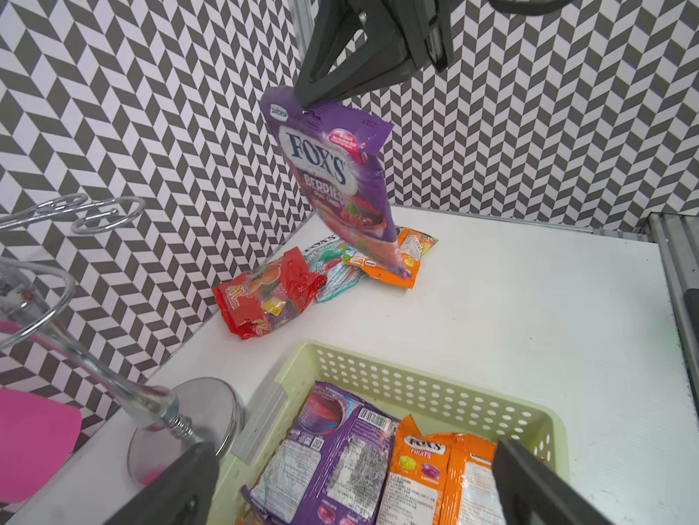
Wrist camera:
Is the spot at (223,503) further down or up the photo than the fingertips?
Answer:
Down
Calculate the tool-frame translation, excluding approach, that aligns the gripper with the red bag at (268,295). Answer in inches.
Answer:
Left by 4.7 in and down by 5.9 in
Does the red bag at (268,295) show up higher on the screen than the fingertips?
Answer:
Yes
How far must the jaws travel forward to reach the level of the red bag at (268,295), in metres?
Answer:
0.356 m
